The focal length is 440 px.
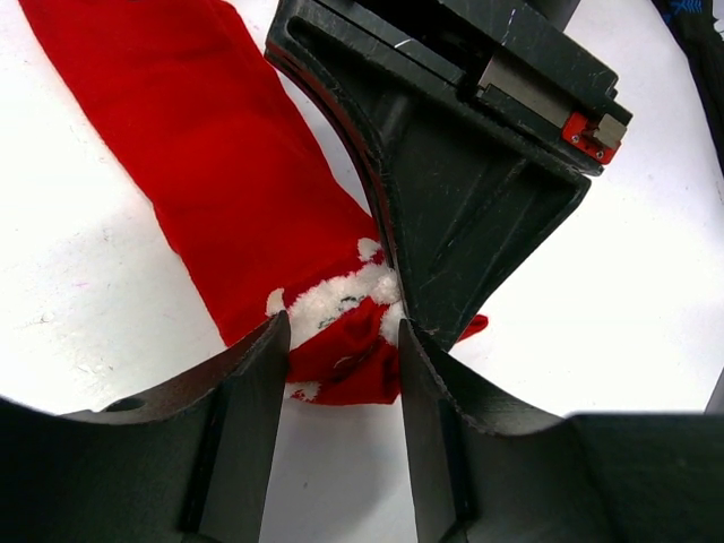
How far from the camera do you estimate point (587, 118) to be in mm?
120

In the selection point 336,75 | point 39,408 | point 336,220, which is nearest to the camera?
point 336,75

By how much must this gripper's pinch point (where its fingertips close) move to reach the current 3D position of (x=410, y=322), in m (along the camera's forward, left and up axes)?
(-0.012, -0.021, 0.003)

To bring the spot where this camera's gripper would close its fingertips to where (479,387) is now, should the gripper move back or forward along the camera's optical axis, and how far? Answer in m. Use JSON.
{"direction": "back", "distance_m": 0.061}

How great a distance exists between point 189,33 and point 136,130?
0.189ft

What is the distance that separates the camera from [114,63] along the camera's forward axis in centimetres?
18.5

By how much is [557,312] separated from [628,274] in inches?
2.96

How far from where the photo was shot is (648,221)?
1.011ft

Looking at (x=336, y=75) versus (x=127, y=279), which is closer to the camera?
(x=336, y=75)

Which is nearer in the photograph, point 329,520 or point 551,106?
point 551,106

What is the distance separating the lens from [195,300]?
0.560 ft

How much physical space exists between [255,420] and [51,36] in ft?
0.61

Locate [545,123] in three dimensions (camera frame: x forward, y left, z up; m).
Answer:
(0.119, -0.050, 0.041)

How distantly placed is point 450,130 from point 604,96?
0.04 metres

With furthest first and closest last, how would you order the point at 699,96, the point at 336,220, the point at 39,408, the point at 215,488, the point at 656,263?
the point at 699,96 > the point at 656,263 > the point at 336,220 > the point at 39,408 > the point at 215,488

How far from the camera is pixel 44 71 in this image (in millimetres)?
179

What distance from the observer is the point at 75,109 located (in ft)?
0.59

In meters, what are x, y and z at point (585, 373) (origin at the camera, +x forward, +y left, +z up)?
(0.235, -0.120, -0.053)

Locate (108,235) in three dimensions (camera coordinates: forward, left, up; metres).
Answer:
(0.167, 0.096, 0.015)

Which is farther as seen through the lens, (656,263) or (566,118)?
(656,263)

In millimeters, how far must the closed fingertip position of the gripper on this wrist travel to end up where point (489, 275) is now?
53

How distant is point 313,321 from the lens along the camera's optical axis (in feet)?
0.53

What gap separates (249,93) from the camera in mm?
201

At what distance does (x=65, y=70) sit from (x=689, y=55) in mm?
527

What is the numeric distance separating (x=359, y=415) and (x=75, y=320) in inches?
4.35

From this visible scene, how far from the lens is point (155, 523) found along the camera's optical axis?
2.42 inches

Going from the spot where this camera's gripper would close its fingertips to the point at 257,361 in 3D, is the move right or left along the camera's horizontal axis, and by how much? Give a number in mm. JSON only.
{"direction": "left", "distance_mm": 18}
